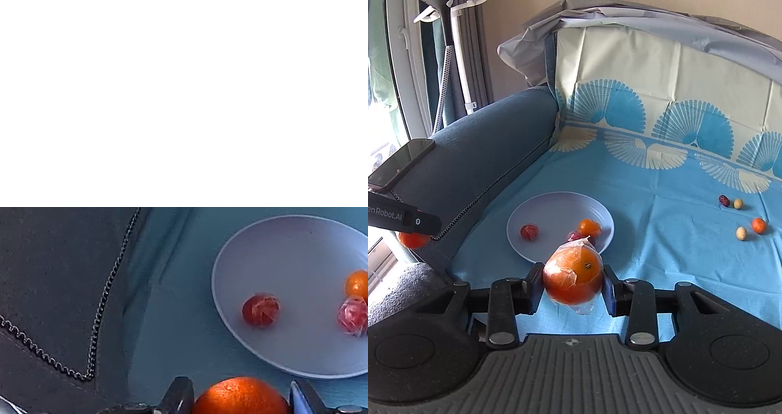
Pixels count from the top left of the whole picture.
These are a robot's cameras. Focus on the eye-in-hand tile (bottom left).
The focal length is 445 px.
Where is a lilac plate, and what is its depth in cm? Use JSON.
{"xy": [287, 252], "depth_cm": 45.6}
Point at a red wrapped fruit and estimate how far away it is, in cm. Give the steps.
Pixel: (260, 309)
Edges: (241, 310), (279, 310)
Size in the image = 279 - 241 = 38 px
Real size ≈ 3.3 cm
Depth = focal length × real size / size in the image = 445 × 3.3 / 38 = 38.6 cm
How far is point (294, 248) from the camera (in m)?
0.461
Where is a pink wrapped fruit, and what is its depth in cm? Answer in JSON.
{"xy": [352, 316], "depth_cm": 38.9}
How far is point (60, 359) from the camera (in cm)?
27.3
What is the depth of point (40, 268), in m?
0.276
